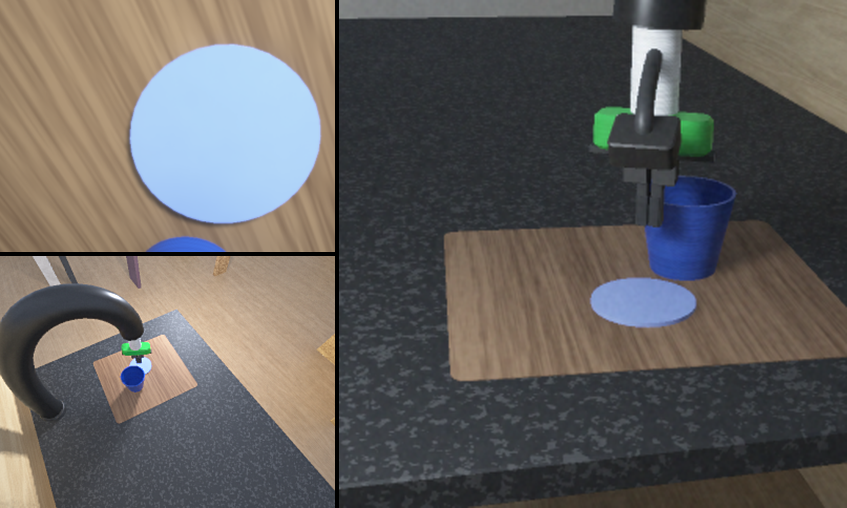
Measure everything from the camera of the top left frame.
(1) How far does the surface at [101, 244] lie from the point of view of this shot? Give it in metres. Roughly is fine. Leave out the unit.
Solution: 0.19
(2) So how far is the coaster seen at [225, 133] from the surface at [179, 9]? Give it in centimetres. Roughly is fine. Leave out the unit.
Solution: 6
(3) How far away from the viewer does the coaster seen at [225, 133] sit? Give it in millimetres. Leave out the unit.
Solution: 157
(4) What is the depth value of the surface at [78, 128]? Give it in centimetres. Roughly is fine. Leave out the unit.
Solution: 17
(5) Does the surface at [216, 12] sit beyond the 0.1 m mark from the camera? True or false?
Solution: True
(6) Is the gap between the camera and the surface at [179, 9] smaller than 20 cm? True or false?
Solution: True
